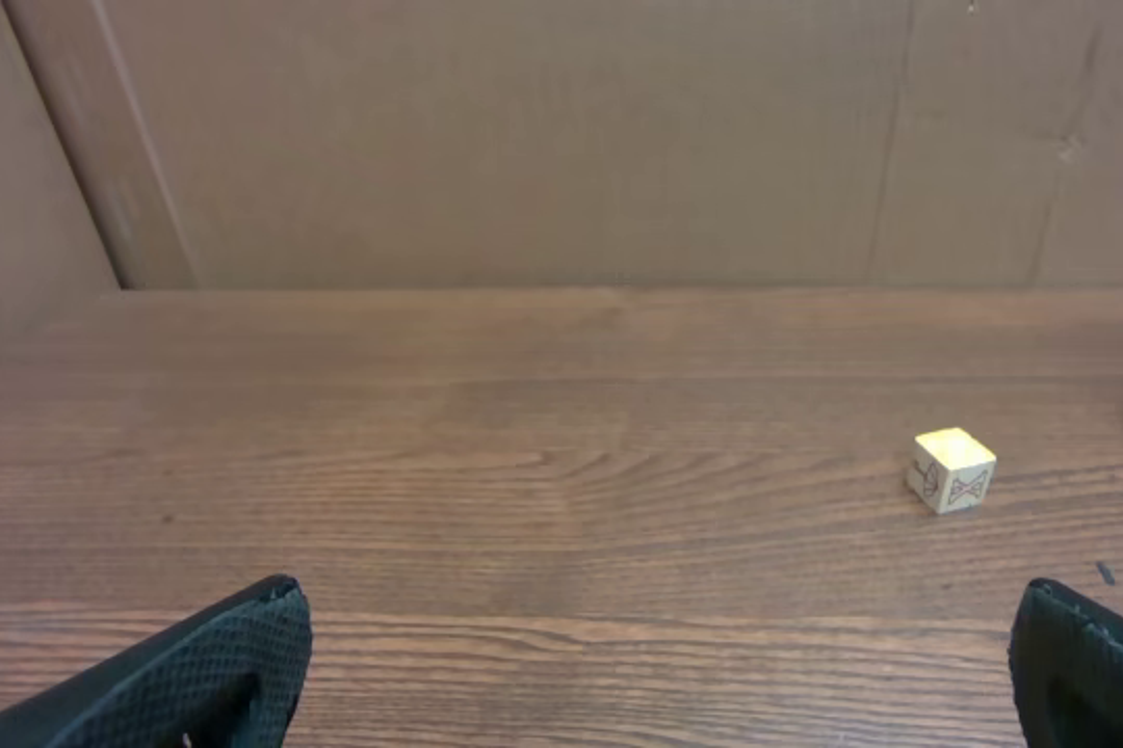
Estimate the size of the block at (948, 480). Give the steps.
True size ~ 4.6 cm
Endpoints: (940, 513), (961, 430)
Size in pixels = sqrt((961 - 940)**2 + (513 - 430)**2) = 86 px
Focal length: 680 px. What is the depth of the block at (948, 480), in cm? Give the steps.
Depth = focal length * true size / size in pixels = 680 * 4.6 / 86 = 36.4 cm
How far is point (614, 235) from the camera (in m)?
0.609
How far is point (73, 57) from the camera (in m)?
0.565
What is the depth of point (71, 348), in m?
0.548
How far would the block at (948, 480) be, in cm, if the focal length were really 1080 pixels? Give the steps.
Depth = focal length * true size / size in pixels = 1080 * 4.6 / 86 = 57.8 cm
